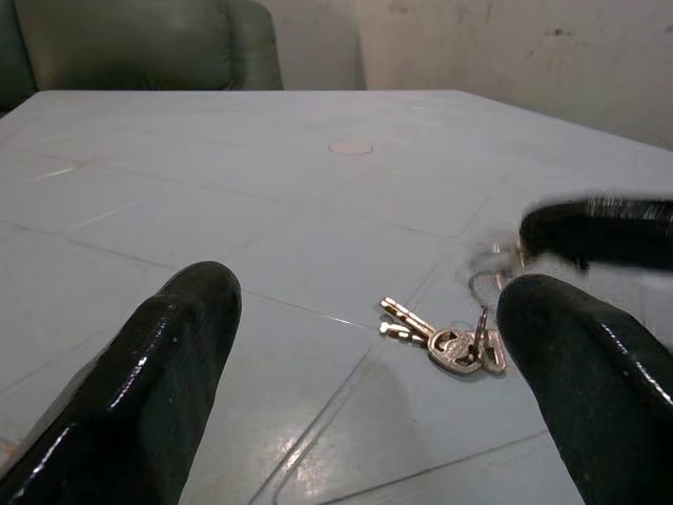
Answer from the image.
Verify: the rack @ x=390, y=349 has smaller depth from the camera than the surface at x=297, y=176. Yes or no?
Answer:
Not visible
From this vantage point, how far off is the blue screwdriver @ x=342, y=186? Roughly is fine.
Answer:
No blue screwdriver in view
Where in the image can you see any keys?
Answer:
x=452, y=341
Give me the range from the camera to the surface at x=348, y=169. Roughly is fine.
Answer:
0.42 m
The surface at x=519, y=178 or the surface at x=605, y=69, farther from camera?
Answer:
The surface at x=605, y=69
